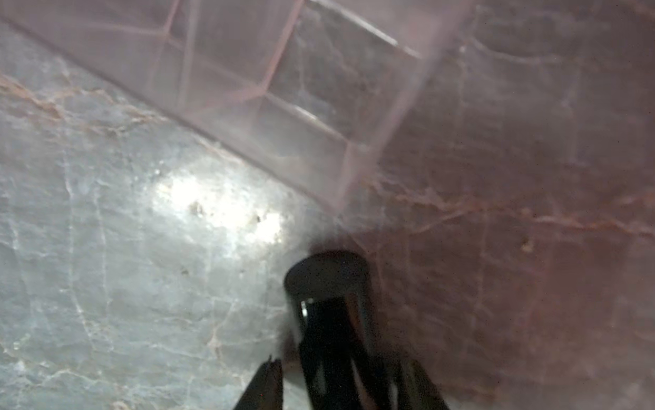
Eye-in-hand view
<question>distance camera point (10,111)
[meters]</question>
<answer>0.090 meters</answer>
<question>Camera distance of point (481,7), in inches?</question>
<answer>2.7 inches</answer>
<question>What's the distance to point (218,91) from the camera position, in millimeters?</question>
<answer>81 millimeters</answer>
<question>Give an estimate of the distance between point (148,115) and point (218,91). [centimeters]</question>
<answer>1.9 centimeters</answer>
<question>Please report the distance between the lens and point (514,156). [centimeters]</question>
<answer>7.8 centimeters</answer>
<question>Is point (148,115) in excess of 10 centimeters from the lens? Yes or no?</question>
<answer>no</answer>
